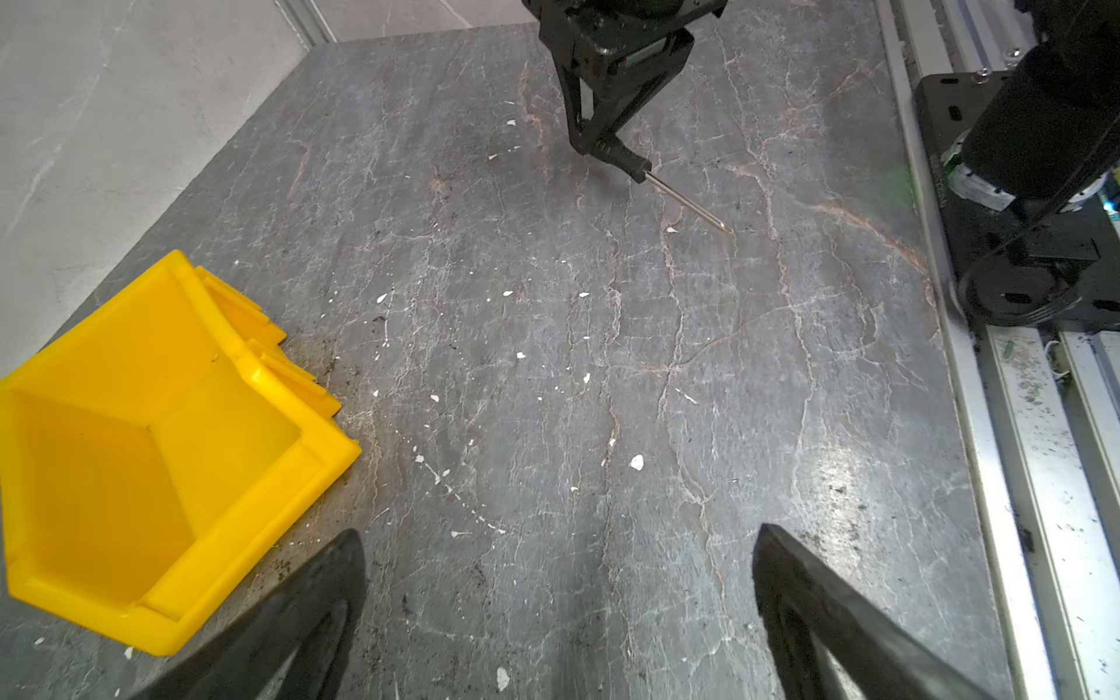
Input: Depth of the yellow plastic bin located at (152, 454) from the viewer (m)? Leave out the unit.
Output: 0.281
